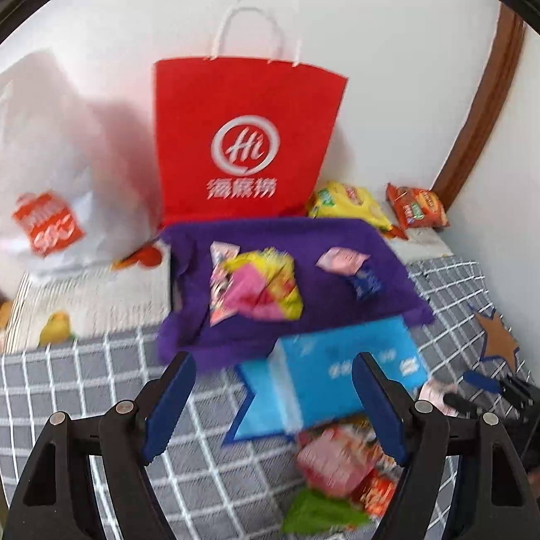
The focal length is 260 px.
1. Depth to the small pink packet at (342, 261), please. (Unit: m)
It's about 0.366 meters away.
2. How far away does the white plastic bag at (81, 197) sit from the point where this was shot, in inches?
Approximately 8.5 inches.
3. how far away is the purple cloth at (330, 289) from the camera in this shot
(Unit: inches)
That's 13.9 inches.
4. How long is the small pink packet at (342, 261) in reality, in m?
Estimated 0.062 meters.
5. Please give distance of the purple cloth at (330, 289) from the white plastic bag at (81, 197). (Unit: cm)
I get 34.5 centimeters.
